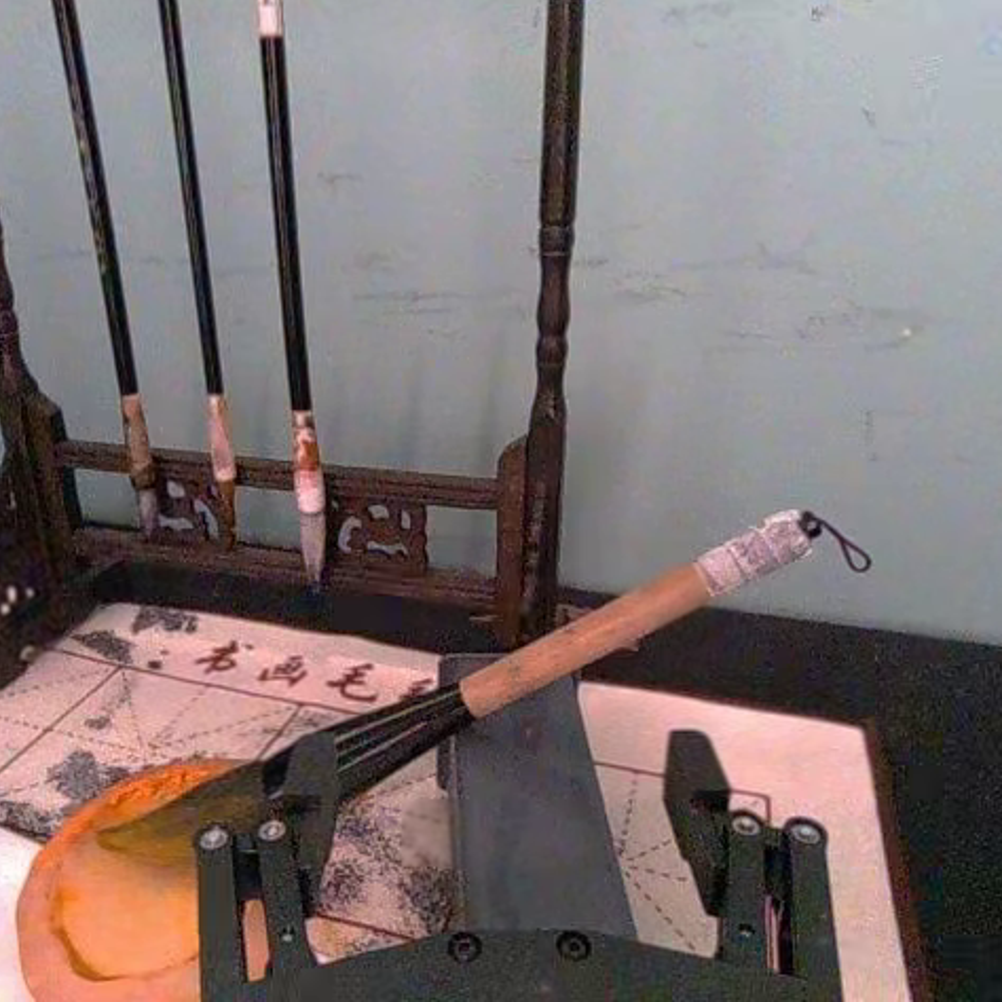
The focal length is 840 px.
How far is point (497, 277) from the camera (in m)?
0.43
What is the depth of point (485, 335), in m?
0.44
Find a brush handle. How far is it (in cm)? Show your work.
Position in the image: (776, 542)
Opposite edges: (463, 699), (803, 528)
Size in pixels = sqrt((803 - 463)^2 + (699 - 528)^2) = 381 px
True size: about 11.1 cm
Distance = focal length * true size / size in pixels = 840 * 11.1 / 381 = 24.5 cm
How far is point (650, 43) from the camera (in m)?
0.36
